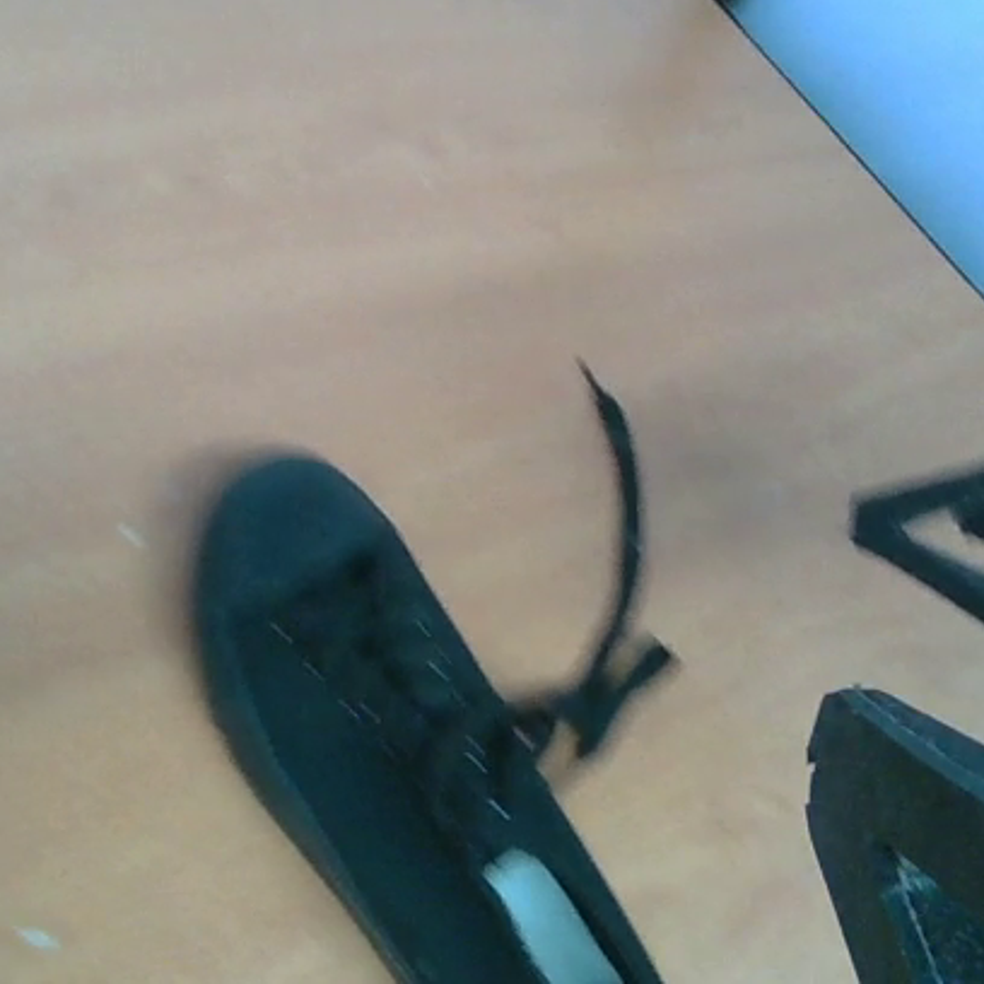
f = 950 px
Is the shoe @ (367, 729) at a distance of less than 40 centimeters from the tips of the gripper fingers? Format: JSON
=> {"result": true}
